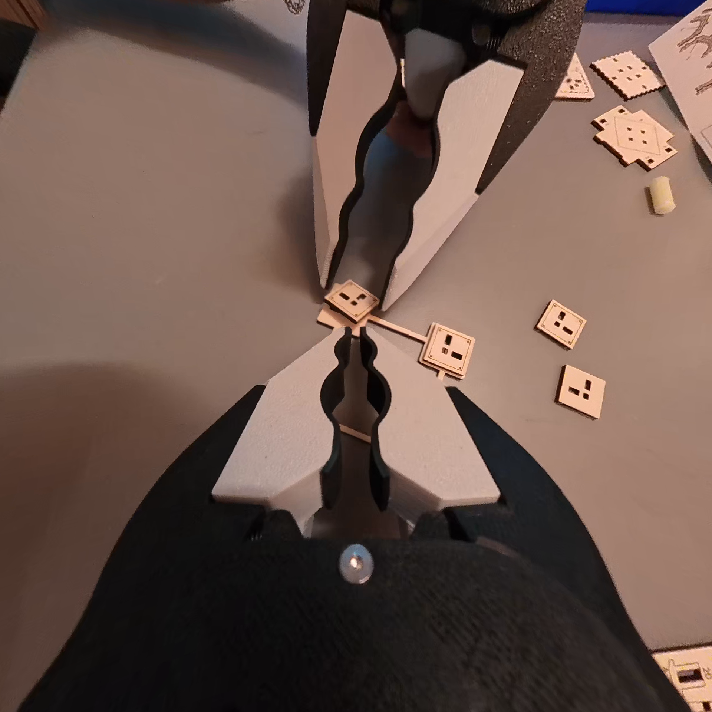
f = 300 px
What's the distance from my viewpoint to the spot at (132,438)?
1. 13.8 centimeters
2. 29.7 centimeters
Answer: 1
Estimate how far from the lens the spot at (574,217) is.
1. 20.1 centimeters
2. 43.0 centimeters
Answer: 1
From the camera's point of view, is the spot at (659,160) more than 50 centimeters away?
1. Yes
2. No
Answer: 2
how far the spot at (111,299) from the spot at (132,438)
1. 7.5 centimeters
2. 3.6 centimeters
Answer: 1
